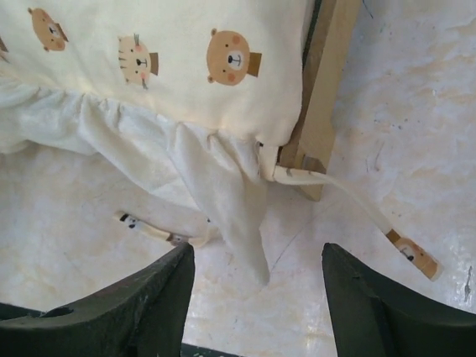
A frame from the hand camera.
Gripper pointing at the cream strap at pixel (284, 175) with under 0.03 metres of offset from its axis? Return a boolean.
True
